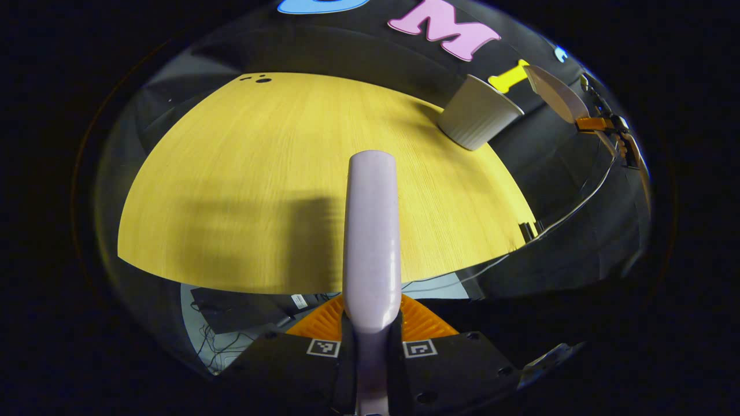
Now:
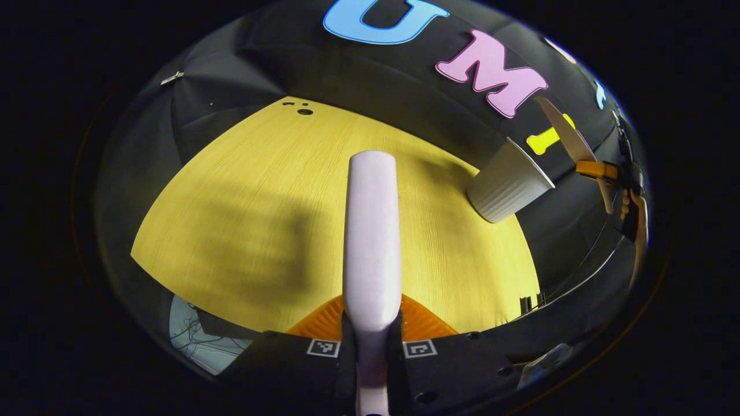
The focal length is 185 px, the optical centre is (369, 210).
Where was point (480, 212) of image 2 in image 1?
[459, 142]
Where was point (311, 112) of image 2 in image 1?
[269, 79]
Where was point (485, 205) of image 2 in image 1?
[461, 135]
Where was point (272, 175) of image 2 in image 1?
[238, 132]
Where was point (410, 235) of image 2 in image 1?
hidden
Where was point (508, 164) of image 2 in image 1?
[474, 96]
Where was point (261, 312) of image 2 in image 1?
[240, 263]
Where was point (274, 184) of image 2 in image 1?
[241, 138]
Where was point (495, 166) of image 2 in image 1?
[461, 101]
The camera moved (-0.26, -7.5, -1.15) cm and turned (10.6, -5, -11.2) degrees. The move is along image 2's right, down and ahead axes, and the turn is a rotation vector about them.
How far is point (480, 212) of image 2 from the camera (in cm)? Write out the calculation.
Match in image 1: (459, 142)
Lens distortion: too large to triangulate
Depth ≈ 45.8 cm
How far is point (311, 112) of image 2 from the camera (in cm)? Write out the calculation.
Match in image 1: (269, 79)
Lens distortion: too large to triangulate
Depth ≈ 49.1 cm
